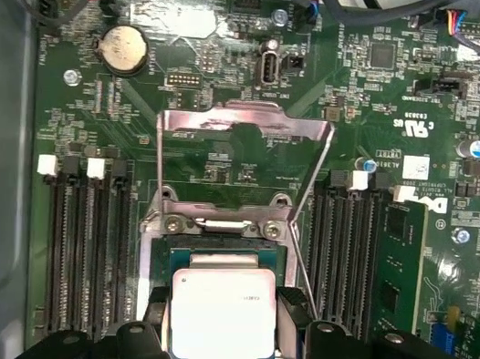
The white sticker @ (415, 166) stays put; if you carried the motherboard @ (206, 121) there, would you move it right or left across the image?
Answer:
Right
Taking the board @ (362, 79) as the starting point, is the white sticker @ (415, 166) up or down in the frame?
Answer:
Down
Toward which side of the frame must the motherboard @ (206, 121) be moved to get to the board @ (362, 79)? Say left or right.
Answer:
Right
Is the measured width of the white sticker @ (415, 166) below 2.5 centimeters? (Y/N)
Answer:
Y
